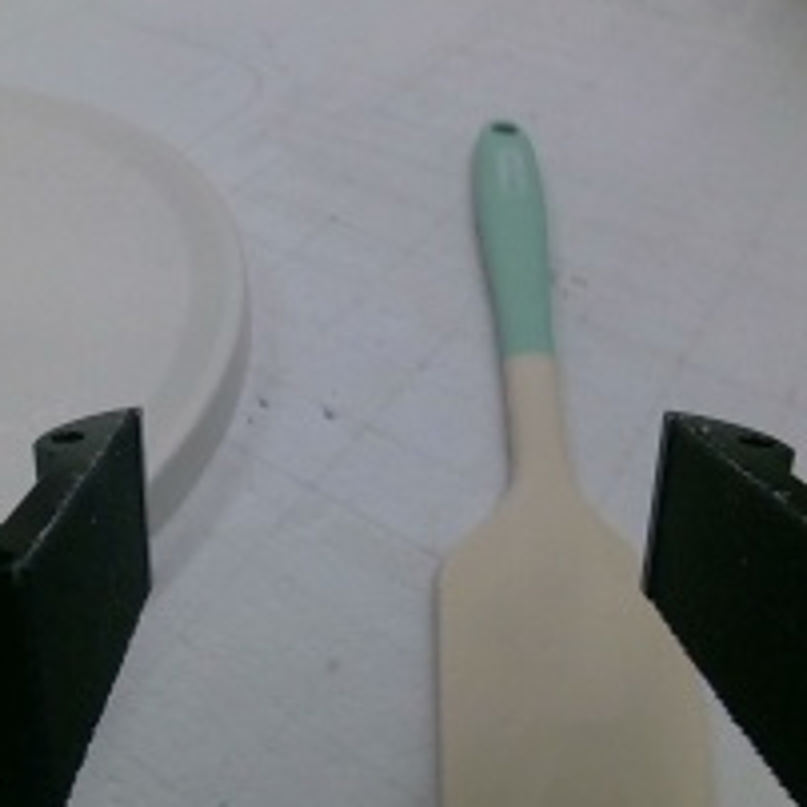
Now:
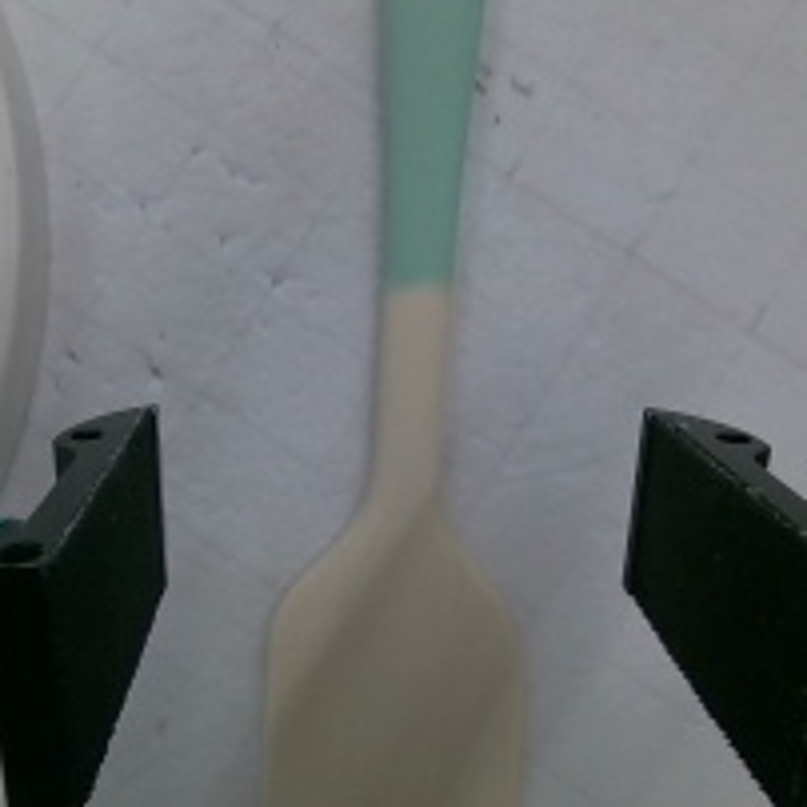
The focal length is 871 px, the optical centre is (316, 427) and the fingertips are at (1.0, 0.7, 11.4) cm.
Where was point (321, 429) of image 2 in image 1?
[465, 450]
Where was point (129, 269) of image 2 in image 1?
[309, 357]
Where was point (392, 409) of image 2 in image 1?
[522, 432]
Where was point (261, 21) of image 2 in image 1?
[400, 248]
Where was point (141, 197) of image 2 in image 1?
[319, 322]
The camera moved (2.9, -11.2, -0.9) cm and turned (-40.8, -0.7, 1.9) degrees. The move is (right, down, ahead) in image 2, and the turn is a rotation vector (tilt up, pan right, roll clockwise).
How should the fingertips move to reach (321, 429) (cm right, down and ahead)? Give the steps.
Match in image 1: (465, 450)
Lens distortion: small
Corrected for the turn = (465, 450) rotated by (40.8, 0.7, -1.9) degrees = (510, -294)
Parallax in y = -294 − 429 = -723 px
Pixels from centre = -294 − 427 = -721 px
Depth = (focal length × move down − pixels from centre × move ahead) / parallax = (871 × (-11.2) − (-721) × (-0.9)) / (-723) = (-9755.2 − 648.9) / (-723) = -10404.1 / (-723) = 14.4 cm
Right of the camera = (x − centre x) × depth / focal length = (321 − 316) × 14.4 / 871 = 0.1 cm
Down from the camera = (y − centre y) × depth / focal length = (429 − 427) × 14.4 / 871 = 0.0 cm
From the fingertips = (right, down, depth) − fingertips = (0.1, 0.0, 14.4) − (1.0, 0.7, 11.4) = (-0.9, -0.7, 3.0) cm
Would the fingertips close on that exact spot? no
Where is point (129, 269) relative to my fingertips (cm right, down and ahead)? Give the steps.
Match in image 1: (309, 357)
Lens distortion: small
Corrected for the turn = (309, 357) rotated by (40.8, 0.7, -1.9) degrees = (303, -456)
Parallax in y = -456 − 269 = -725 px
Pixels from centre = -456 − 427 = -883 px
Depth = (focal length × move down − pixels from centre × move ahead) / parallax = (871 × (-11.2) − (-883) × (-0.9)) / (-725) = (-9755.2 − 794.7) / (-725) = -10549.9 / (-725) = 14.6 cm
Right of the camera = (x − centre x) × depth / focal length = (129 − 316) × 14.6 / 871 = -3.1 cm
Down from the camera = (y − centre y) × depth / focal length = (269 − 427) × 14.6 / 871 = -2.6 cm
From the fingertips = (right, down, depth) − fingertips = (-3.1, -2.6, 14.6) − (1.0, 0.7, 11.4) = (-4.1, -3.3, 3.2) cm
Would the fingertips close on that exact spot? no
